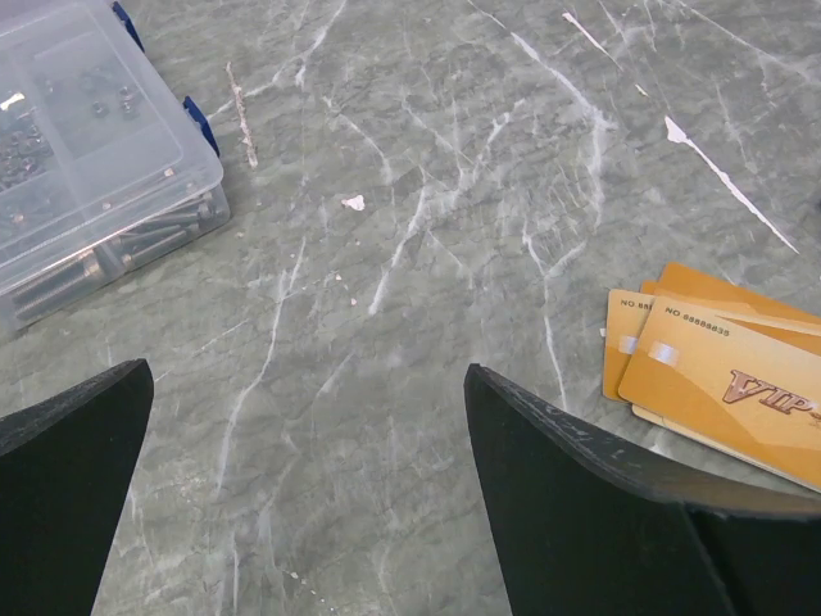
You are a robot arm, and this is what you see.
How far must the arm move sideways so the gripper is aligned with the orange-gold VIP credit card seen at 770,401? -> 176 millimeters right
From the camera, how far is the orange-gold VIP credit card seen at 770,401? -> approximately 210 millimeters
